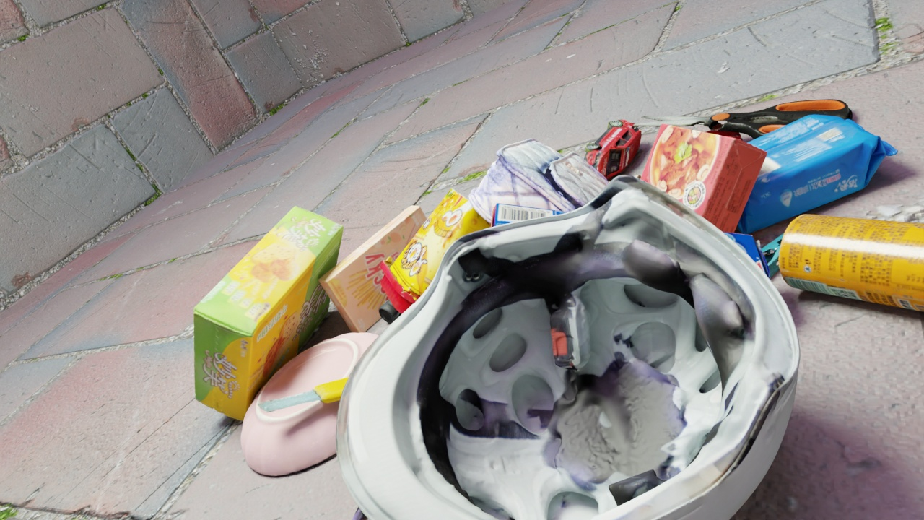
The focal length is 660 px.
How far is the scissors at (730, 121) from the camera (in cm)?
74.6
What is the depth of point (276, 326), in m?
0.74
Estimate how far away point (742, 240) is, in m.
0.48
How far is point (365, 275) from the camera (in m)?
0.81
